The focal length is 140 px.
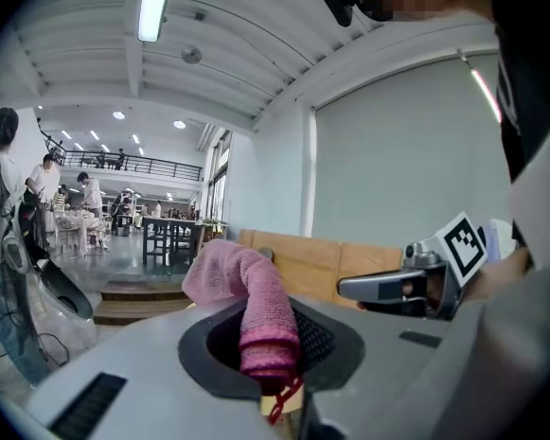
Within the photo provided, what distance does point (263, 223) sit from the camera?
6.100 ft

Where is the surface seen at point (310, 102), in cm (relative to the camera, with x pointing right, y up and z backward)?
(46.8, 146.5, -146.9)

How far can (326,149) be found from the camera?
4.633ft

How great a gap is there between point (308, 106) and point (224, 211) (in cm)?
254.2

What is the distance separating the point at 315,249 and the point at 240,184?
1.888 meters

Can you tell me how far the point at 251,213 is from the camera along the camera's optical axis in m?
2.129

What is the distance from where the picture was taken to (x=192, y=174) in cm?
490.4

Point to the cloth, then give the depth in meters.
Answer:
(256, 306), 0.071 meters

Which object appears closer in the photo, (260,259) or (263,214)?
(260,259)

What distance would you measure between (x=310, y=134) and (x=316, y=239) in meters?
1.196

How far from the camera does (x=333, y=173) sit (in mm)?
1336

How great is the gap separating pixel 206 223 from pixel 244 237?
2.119ft

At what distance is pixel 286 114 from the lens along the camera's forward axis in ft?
5.409

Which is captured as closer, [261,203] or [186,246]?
[261,203]

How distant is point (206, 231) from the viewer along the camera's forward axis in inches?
119.03

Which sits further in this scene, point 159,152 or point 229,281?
point 159,152

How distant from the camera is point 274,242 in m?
1.556

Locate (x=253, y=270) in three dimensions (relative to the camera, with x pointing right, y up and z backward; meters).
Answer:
(-0.016, -0.038, -0.103)
